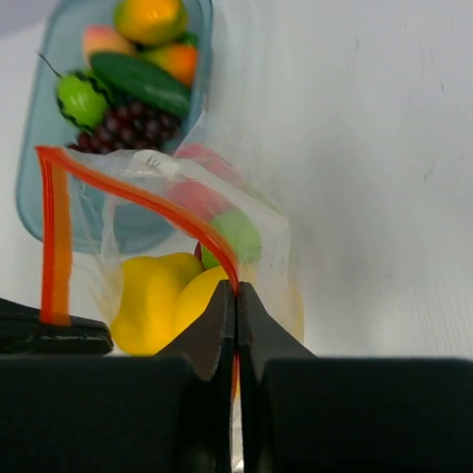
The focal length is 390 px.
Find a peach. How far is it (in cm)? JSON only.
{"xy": [103, 41], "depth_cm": 52.0}
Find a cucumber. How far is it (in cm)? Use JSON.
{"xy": [140, 84], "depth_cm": 47.1}
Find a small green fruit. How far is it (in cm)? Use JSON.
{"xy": [81, 99], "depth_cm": 50.6}
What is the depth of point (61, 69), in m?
0.54
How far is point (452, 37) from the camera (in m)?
0.46
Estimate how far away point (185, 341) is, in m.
0.09
